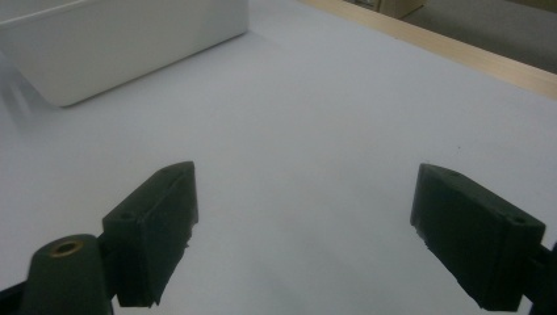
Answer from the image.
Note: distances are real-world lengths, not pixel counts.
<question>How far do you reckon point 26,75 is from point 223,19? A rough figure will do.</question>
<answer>0.22m</answer>
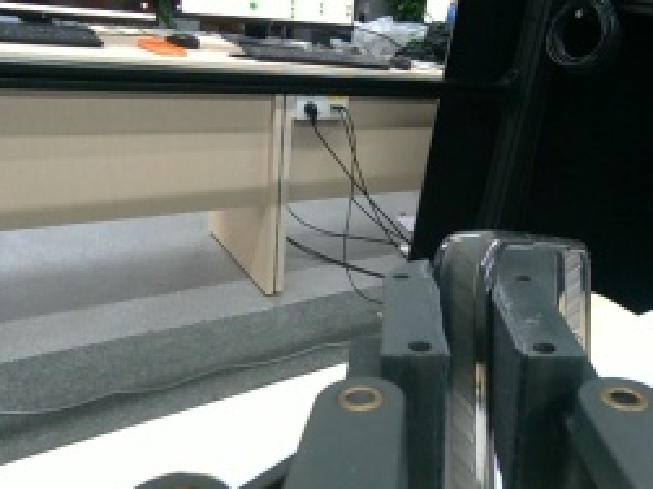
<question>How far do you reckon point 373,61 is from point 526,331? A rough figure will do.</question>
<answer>1.79m</answer>
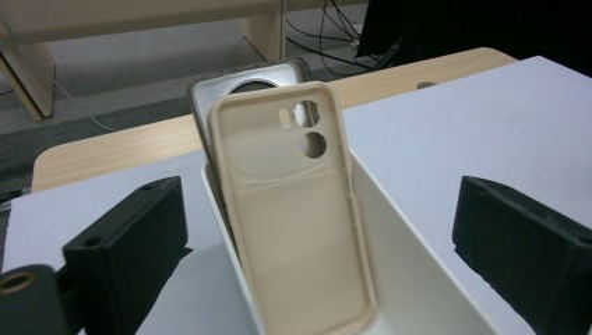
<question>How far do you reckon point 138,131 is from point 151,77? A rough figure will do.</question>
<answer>1.51m</answer>
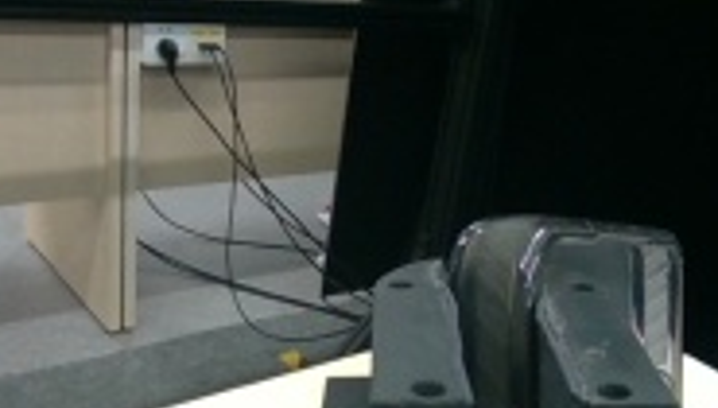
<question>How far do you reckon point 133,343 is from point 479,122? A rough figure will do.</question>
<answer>0.90m</answer>
